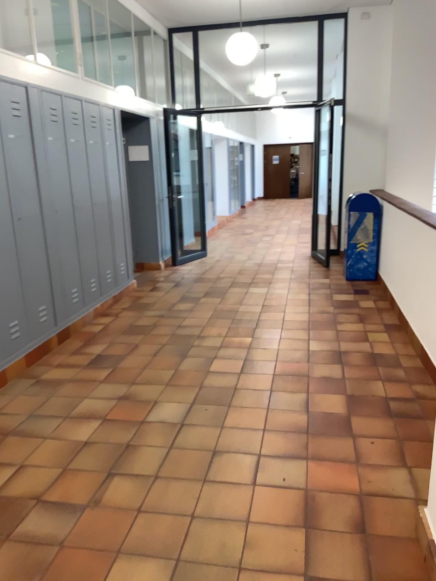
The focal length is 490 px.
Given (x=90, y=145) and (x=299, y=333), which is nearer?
(x=299, y=333)

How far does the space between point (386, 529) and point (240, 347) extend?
7.14 feet

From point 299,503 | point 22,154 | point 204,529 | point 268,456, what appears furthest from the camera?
point 22,154

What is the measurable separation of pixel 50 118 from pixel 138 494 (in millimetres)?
3156

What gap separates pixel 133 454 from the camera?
2.62 metres

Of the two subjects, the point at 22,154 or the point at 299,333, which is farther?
the point at 299,333

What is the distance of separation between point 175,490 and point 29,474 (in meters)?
0.76

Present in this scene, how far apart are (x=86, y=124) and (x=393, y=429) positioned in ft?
12.5

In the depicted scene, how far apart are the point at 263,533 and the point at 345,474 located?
1.89 feet

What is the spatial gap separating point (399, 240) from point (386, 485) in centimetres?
295

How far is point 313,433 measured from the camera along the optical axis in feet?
9.09

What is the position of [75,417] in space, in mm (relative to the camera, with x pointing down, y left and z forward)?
(829, 882, 3021)

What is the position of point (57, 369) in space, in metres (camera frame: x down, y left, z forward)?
(0.66, 1.23, 3.74)

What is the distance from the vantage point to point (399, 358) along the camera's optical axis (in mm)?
3764

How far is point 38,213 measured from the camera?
12.9 ft

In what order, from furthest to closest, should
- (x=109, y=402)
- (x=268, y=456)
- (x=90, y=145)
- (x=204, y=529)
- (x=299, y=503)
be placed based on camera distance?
(x=90, y=145), (x=109, y=402), (x=268, y=456), (x=299, y=503), (x=204, y=529)

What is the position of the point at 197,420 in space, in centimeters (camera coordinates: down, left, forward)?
(83, 12, 296)

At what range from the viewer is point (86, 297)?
4891 mm

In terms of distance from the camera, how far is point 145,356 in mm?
3967

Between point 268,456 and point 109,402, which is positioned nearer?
point 268,456

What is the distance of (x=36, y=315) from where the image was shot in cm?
395

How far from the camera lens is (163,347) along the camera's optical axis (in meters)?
4.14

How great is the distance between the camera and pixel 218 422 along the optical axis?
2930 mm
